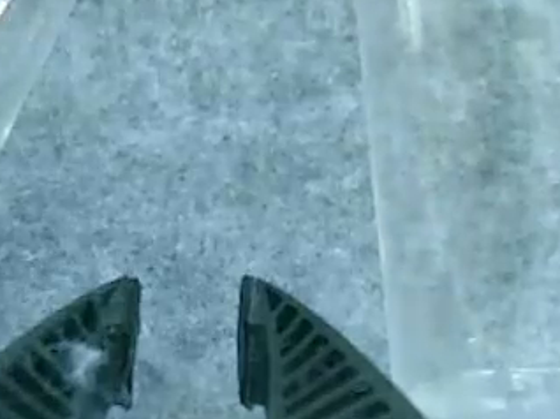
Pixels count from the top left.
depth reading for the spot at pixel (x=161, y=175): 13 cm
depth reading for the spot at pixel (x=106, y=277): 13 cm
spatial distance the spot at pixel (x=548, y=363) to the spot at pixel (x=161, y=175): 7 cm
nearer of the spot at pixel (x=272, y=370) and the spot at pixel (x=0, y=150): the spot at pixel (x=272, y=370)
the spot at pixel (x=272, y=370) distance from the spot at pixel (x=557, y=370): 7 cm
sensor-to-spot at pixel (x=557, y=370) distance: 14 cm
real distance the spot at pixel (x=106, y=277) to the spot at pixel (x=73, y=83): 3 cm
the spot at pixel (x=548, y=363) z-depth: 14 cm
